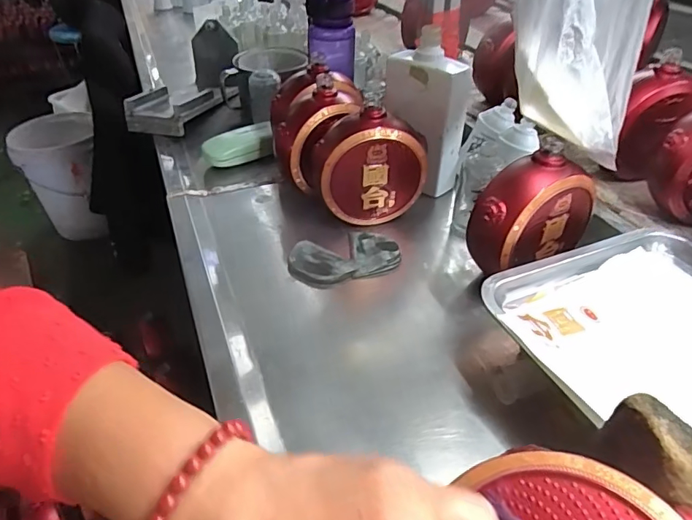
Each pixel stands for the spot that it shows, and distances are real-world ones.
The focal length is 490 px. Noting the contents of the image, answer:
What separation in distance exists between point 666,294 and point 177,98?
32.80 inches

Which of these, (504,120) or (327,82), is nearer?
(327,82)

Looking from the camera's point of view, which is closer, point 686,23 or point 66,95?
point 686,23

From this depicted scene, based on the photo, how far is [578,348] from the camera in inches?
15.88

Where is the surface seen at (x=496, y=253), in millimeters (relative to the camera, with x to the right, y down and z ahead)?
(152, -6, 492)

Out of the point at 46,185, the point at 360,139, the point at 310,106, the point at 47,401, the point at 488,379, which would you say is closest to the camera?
the point at 47,401

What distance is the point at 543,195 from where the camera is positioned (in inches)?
18.22

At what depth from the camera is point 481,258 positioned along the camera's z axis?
1.634ft

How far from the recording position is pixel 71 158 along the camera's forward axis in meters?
1.529

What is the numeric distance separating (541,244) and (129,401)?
1.364ft

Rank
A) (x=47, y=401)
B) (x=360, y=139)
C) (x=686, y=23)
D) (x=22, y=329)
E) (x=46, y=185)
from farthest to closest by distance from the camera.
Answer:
(x=46, y=185) → (x=686, y=23) → (x=360, y=139) → (x=22, y=329) → (x=47, y=401)

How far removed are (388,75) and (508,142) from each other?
0.183m

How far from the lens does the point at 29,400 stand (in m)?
0.230

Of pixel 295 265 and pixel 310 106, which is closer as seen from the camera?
pixel 295 265

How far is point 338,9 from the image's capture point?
733mm

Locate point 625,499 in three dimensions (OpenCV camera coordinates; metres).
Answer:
(0.127, 0.109, 0.222)

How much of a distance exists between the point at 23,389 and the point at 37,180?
1.636 meters

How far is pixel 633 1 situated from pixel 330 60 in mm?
498

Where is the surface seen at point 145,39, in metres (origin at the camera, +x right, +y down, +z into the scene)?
(-0.605, -0.664, 1.472)

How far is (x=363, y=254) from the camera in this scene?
57.9cm

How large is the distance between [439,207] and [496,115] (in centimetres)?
14.9

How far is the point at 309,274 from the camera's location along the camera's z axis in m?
0.546

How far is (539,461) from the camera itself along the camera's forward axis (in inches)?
9.61
